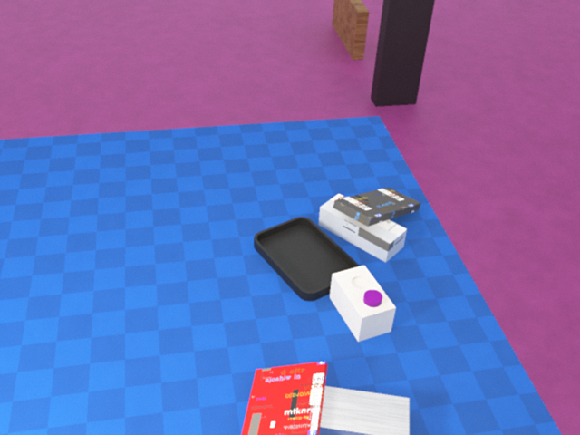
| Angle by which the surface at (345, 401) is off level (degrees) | 0 |
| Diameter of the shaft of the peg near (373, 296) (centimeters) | 2.3 |
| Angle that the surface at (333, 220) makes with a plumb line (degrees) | 1 |
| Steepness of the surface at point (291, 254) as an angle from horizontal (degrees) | 0 |
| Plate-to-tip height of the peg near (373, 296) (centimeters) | 0.8 |
